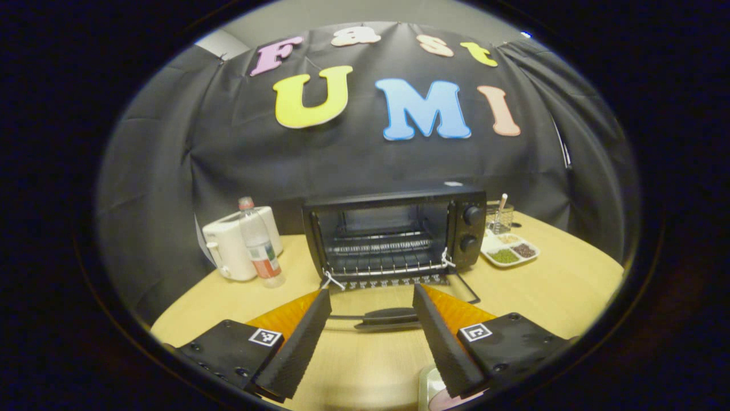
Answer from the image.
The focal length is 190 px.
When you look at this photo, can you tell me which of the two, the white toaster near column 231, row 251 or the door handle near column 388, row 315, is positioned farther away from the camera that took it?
the white toaster
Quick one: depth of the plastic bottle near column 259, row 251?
~0.338 m
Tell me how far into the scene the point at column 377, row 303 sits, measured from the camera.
~0.305 m
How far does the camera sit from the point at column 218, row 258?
~0.348 m
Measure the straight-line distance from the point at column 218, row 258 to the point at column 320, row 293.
~0.417 m
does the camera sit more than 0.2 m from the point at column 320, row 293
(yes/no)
no
